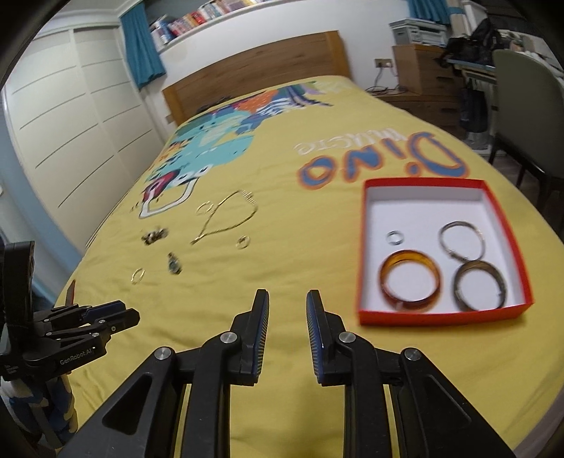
(1) Given 20 cm, is the point at (228, 285) nearer the camera than that?
Solution: Nope
(2) Guess how far the dark pendant located at (174, 263) is from the lens. Answer in a sentence.
Solution: The distance between the camera and the dark pendant located at (174, 263) comes out to 35.4 cm.
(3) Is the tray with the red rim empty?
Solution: No, it holds jewelry.
(4) Does the gap between the lens and the point at (438, 97) exceed 200 cm?
Solution: Nope
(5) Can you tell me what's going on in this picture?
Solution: A gripper's dark fingers reach over a bed with a yellow cartoon-printed sheet, where a necklace and other small pieces of jewelry lie near a red-rimmed white tray holding bangles and a ring.
(6) What's the depth of the point at (311, 167) in this frame? Answer in a sentence.
Solution: In camera coordinates, the point at (311, 167) has a depth of 43.0 cm.
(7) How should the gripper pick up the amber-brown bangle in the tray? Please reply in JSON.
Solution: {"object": "amber-brown bangle", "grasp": "pinch one side of the band, with one finger inside the ring and one outside", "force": "gentle", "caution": "avoid bumping the tray rim and the other bangles"}
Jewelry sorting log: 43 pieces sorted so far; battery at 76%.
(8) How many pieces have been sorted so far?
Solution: So far, 43 pieces have been sorted.
